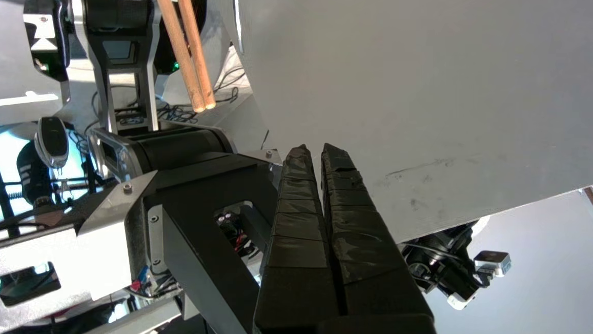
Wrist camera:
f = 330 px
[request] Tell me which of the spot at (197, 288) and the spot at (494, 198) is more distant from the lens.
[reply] the spot at (197, 288)
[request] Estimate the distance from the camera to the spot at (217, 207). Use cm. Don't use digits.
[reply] forty-two centimetres
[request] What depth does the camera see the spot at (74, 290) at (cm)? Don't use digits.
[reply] forty centimetres
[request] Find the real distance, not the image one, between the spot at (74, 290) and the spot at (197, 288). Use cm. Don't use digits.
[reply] sixteen centimetres
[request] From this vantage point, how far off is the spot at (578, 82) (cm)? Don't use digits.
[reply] fifteen centimetres
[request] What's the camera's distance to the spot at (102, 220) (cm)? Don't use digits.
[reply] thirty-seven centimetres
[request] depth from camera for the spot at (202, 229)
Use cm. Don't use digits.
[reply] thirty-nine centimetres
